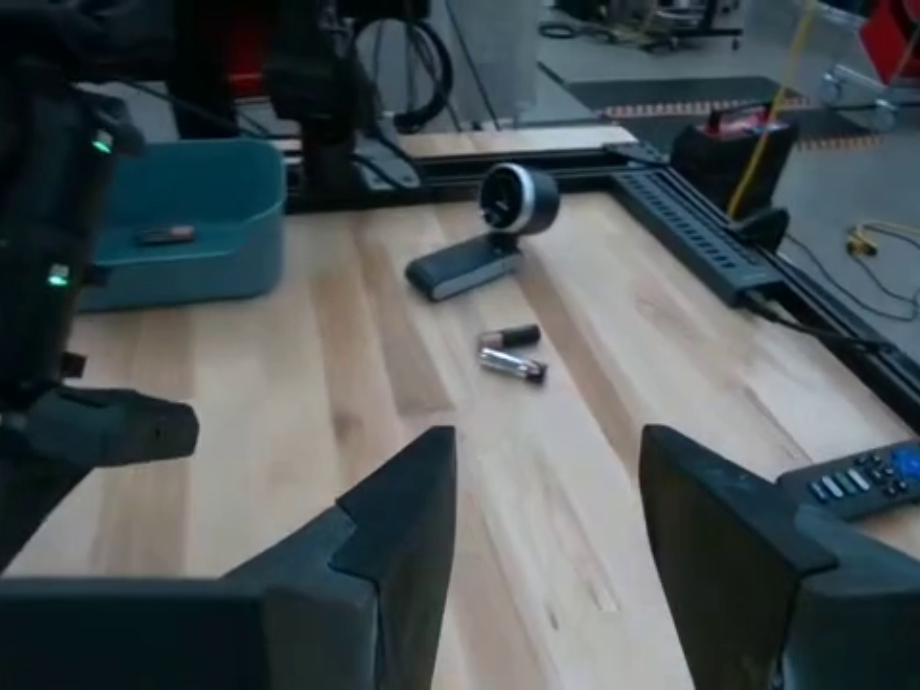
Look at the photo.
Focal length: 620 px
**If a cursor moved straight across the picture from left to right, would it pass the remote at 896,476 before the black-and-copper battery at 522,367?**
No

**Would pushing the black-and-copper battery at 522,367 away from the remote send it rightward in this image?**
No

